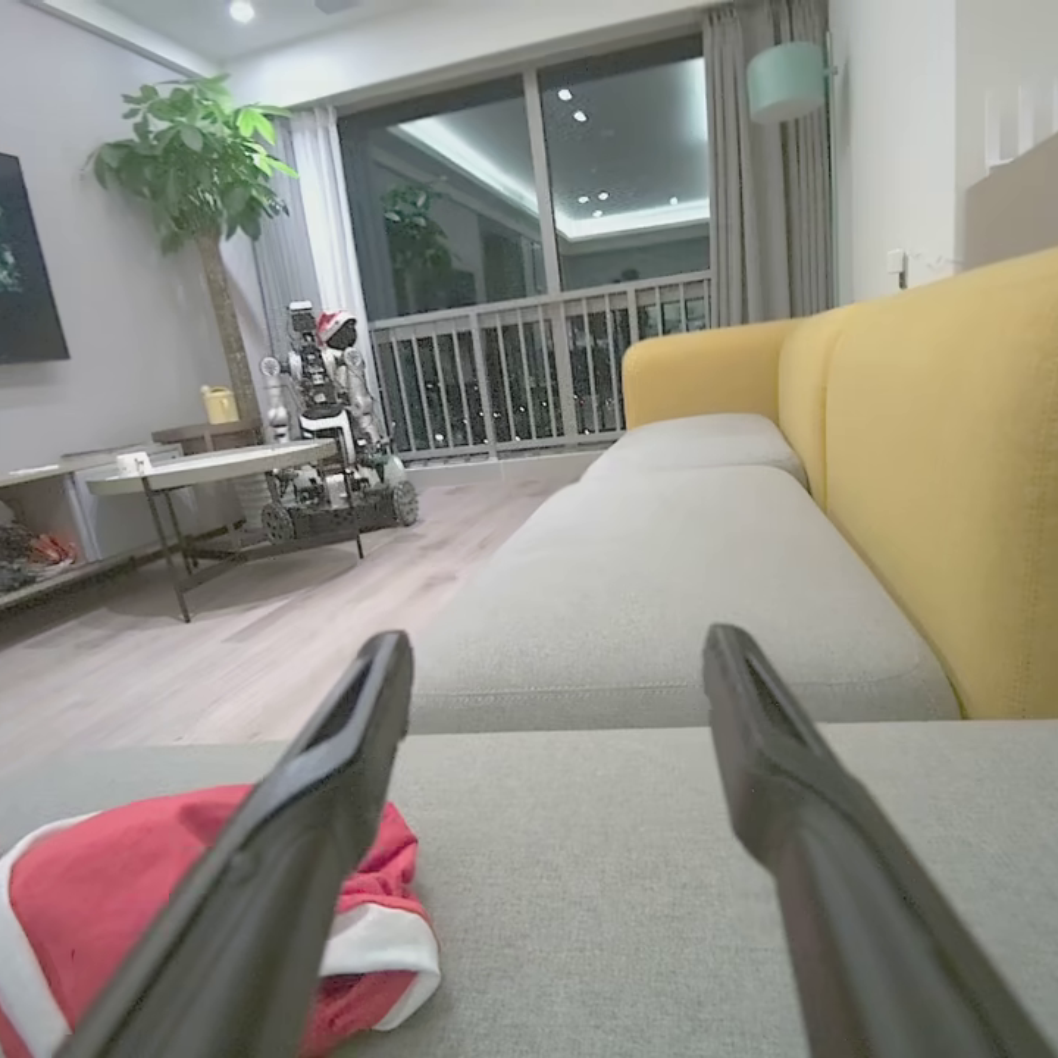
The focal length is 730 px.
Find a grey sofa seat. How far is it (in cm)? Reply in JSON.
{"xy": [653, 556], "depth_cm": 94.7}
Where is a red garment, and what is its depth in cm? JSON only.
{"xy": [58, 913], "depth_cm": 24.1}
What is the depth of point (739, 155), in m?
3.417
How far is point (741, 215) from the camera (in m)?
3.492
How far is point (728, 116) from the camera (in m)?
3.393
